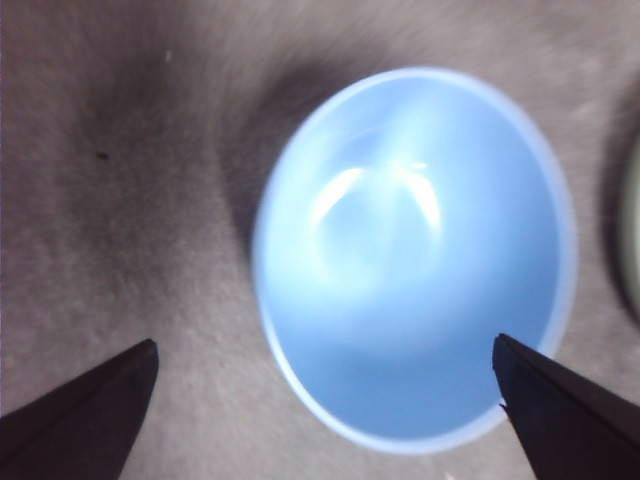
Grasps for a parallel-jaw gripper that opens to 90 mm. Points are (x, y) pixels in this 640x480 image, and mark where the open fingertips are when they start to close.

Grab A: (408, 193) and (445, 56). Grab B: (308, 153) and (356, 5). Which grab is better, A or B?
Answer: A

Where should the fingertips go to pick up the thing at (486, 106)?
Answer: [[387, 219], [421, 49]]

